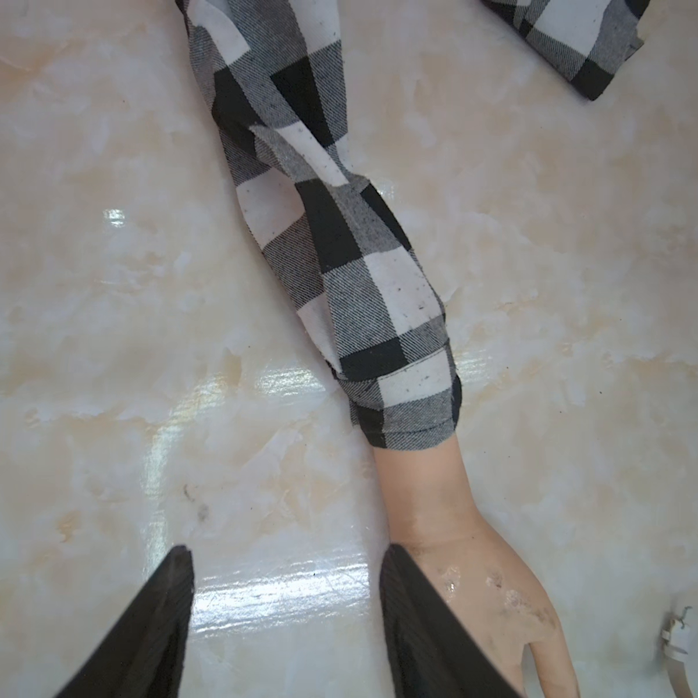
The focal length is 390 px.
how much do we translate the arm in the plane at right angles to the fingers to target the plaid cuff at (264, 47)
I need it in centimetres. Left by 1.4 centimeters; up by 12.4 centimeters
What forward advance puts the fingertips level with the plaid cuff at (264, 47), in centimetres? 17.5 centimeters
